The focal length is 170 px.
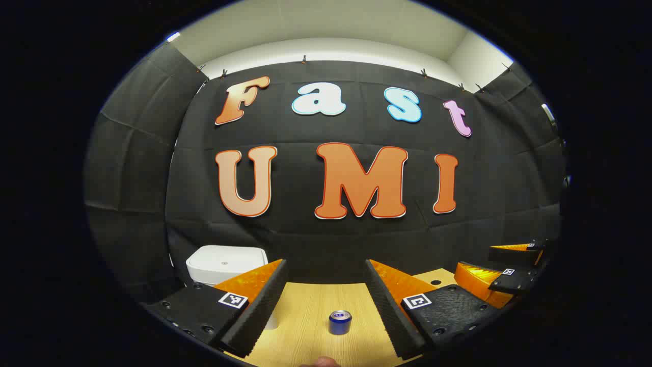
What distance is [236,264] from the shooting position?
338mm

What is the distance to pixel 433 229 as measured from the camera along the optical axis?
65.7 cm

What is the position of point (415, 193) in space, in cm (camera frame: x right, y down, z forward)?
(40.6, 3.3, 65.1)

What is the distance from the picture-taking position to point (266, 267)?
0.420ft

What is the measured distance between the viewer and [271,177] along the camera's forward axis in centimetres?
64.4

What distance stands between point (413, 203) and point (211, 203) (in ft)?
3.171

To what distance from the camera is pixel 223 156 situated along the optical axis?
0.665m

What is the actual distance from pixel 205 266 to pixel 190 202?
535mm

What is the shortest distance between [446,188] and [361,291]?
70.6cm

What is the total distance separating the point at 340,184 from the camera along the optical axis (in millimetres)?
635

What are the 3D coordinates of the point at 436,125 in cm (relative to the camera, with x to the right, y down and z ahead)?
(59.7, -37.8, 67.1)

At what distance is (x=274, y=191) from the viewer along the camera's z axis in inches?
25.35

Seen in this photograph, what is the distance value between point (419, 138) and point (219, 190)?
1005 millimetres

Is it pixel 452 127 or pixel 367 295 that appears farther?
pixel 452 127

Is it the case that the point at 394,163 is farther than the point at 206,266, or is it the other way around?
the point at 394,163

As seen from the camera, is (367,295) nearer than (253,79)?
Yes

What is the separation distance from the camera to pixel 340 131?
0.662 m

